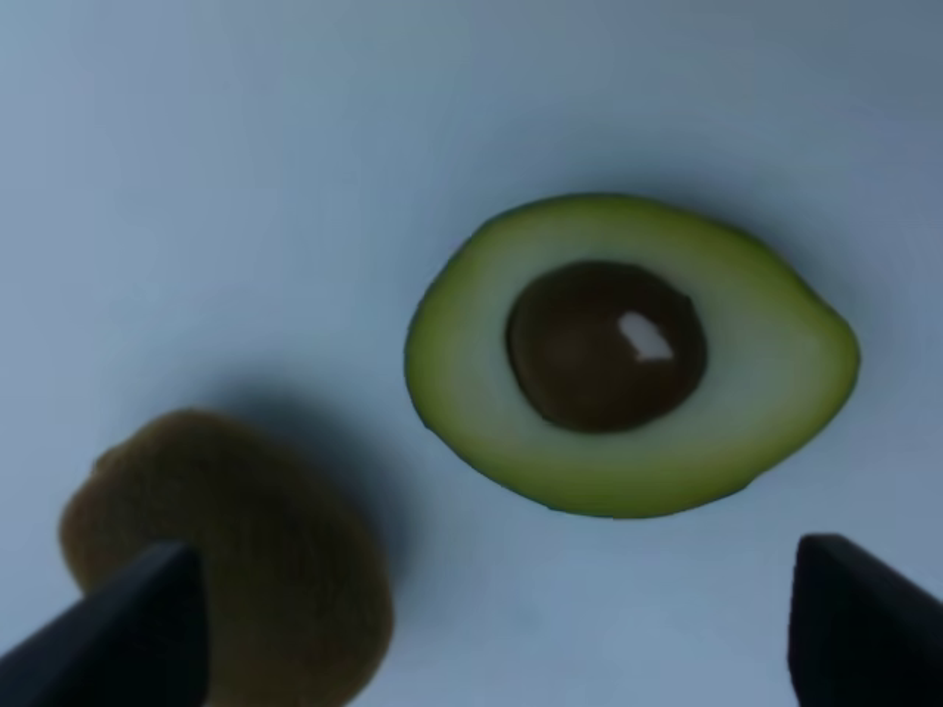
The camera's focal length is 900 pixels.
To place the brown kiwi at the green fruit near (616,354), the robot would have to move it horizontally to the right in the image.
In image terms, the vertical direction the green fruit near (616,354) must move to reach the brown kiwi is down.
